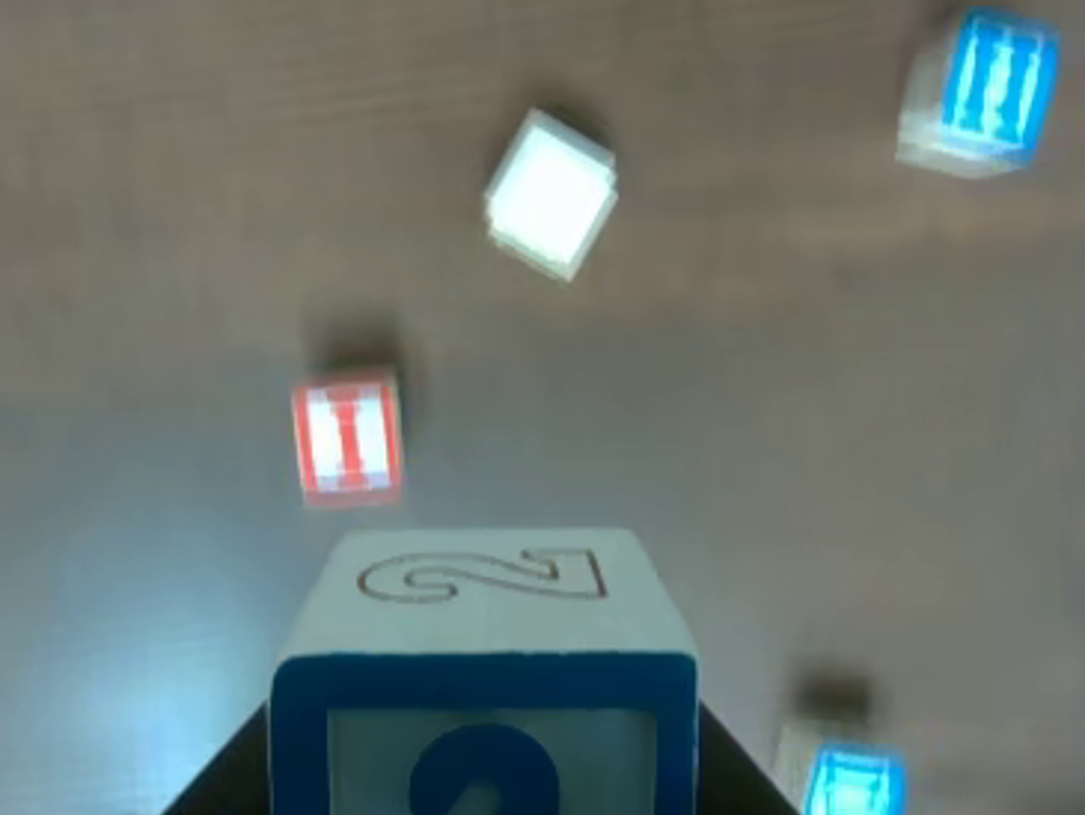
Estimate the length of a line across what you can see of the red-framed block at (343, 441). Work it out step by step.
Physical span ≈ 3.0 cm
Edges: (298, 445), (399, 437)
Span in pixels = √((399 − 298)² + (445 − 437)²) = 101 px
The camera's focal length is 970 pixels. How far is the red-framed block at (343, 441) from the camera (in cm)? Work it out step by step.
Depth = focal length × physical span ÷ span in pixels = 970 × 3.0 ÷ 101 = 28.8 cm
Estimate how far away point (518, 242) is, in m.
0.317
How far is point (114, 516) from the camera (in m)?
0.325
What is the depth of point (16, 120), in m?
0.311
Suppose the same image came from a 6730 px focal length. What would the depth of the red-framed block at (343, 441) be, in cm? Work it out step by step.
Depth = focal length × physical span ÷ span in pixels = 6730 × 3.0 ÷ 101 = 199.9 cm
